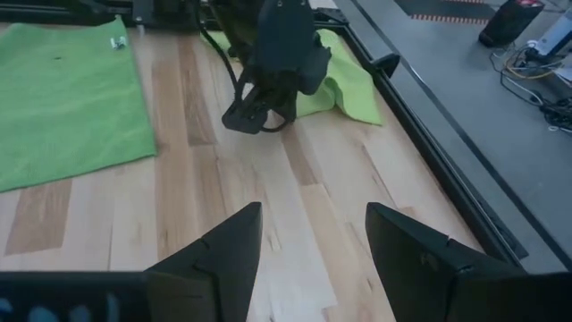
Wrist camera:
Report fingertip-to-lime green towel at [76, 130] range. [cm] Tell me briefly. My estimate: 38.4 cm.
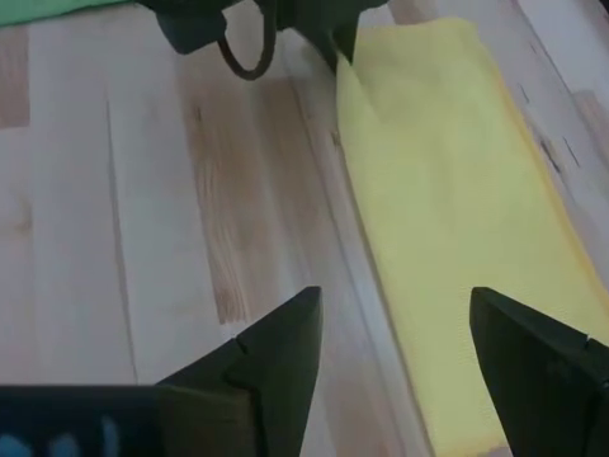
Report fingertip-to-yellow towel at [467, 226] range. [cm] Tell me briefly. My estimate: 17.9 cm.
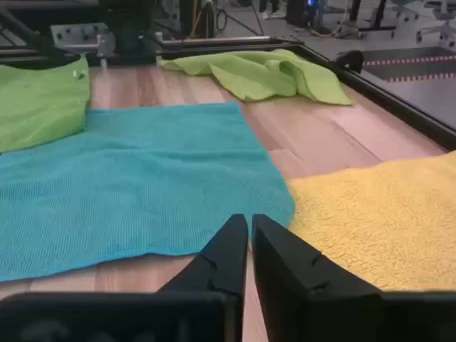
Report fingertip-to-yellow towel at [421, 223] range. [cm] Tell me briefly. My estimate: 24.7 cm.
